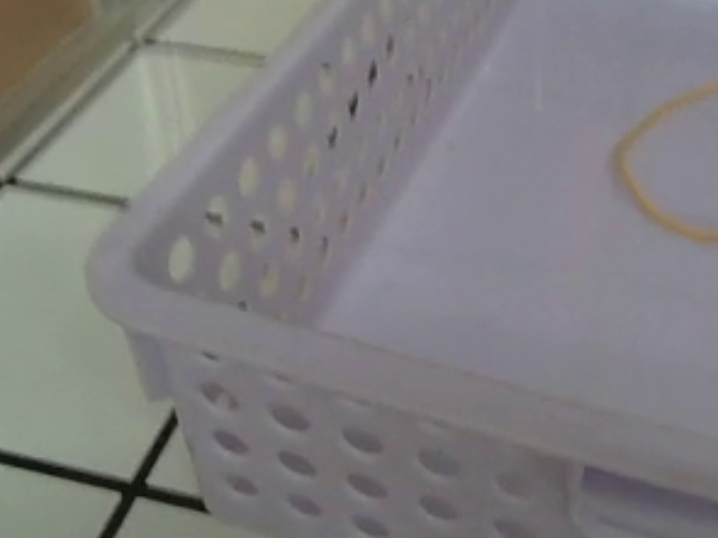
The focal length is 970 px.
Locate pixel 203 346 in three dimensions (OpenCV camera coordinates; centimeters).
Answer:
(-2.5, 1.3, 16.0)

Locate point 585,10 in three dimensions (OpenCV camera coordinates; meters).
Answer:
(0.098, -0.111, 0.405)

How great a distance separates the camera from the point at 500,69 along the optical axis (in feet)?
1.223

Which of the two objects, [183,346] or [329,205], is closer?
[183,346]

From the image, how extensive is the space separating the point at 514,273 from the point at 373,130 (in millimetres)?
60

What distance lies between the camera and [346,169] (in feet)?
0.889

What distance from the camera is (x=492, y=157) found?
329mm

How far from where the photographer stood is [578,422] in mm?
144

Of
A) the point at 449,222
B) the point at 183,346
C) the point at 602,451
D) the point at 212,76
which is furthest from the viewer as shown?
the point at 212,76

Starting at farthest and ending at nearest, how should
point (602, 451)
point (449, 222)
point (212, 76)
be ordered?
point (212, 76) → point (449, 222) → point (602, 451)

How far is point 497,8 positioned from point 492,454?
0.265m

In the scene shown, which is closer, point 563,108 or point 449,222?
point 449,222

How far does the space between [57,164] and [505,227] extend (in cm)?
15.9

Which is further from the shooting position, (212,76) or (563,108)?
(212,76)

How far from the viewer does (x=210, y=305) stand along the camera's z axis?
0.164m

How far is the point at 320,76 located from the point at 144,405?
9.6cm

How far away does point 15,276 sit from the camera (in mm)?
298

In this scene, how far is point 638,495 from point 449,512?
0.039 metres

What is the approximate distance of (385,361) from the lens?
0.153 m

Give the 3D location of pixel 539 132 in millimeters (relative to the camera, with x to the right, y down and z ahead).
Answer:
(64, -49, 338)

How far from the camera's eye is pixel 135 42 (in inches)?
15.97

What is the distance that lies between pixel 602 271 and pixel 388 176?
0.237 feet

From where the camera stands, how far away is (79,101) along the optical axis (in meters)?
0.371
